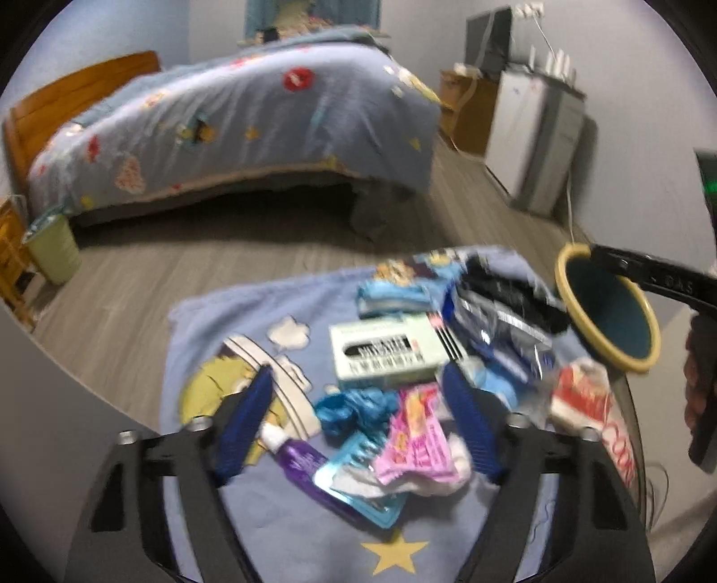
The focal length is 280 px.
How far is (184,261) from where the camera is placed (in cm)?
71.1

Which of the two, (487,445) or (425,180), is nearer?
(487,445)

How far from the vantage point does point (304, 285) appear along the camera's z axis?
33.7 centimetres

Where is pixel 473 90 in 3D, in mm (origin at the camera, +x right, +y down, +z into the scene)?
(626, -1129, 1104)

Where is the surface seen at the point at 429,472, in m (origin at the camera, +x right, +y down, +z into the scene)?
(0.047, 0.118, 0.154)

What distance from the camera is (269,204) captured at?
0.912 meters

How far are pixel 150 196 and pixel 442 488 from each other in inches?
41.84

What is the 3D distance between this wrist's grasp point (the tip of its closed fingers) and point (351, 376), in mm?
110

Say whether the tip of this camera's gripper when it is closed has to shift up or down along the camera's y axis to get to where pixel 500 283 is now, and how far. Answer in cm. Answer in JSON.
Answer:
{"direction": "up", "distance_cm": 4.7}

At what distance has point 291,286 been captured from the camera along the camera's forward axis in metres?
0.335

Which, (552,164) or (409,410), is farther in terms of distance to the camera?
(552,164)

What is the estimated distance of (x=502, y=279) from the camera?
249mm

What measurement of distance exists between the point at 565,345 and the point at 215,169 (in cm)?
88.0

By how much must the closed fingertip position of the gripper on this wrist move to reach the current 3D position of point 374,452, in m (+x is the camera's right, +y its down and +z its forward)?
(0.013, 0.094, 0.073)

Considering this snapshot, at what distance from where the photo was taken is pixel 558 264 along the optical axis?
0.347 metres

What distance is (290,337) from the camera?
295 millimetres

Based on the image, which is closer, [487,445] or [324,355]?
[487,445]

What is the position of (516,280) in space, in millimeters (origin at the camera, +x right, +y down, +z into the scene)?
(154, -15, 241)

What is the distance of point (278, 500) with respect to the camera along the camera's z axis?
18.3 cm

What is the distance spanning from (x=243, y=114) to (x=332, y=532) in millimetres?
830

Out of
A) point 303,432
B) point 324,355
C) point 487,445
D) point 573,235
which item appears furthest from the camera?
point 573,235

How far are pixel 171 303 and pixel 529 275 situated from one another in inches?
31.29

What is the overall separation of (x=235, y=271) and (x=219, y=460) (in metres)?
0.700

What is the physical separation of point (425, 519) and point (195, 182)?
92.1cm

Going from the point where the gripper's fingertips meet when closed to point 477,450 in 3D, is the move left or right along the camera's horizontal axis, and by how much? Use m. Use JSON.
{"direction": "right", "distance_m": 0.039}

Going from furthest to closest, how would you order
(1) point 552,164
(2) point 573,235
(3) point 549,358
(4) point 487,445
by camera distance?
(2) point 573,235
(1) point 552,164
(3) point 549,358
(4) point 487,445

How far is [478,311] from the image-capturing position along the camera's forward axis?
24.3 cm
